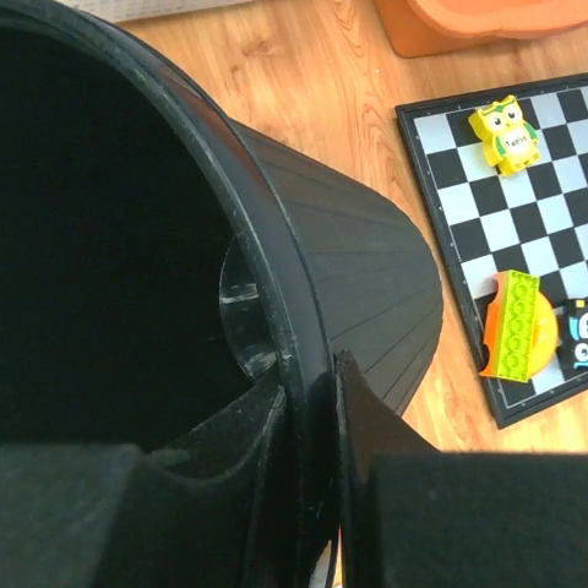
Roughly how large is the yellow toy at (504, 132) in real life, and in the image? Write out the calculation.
Real span ≈ 6.8 cm
Edges: (492, 104), (521, 169)
Span in the image = √((521 - 492)² + (169 - 104)²) = 71 px
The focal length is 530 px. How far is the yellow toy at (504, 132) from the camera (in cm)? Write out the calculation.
Depth = focal length · real span / span in the image = 530 · 6.8 / 71 = 50.8 cm
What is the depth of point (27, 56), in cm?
15.2
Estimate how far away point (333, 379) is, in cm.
11.9
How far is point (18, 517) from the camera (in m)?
0.032
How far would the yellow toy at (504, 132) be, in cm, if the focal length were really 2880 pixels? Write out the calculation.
Depth = focal length · real span / span in the image = 2880 · 6.8 / 71 = 275.8 cm
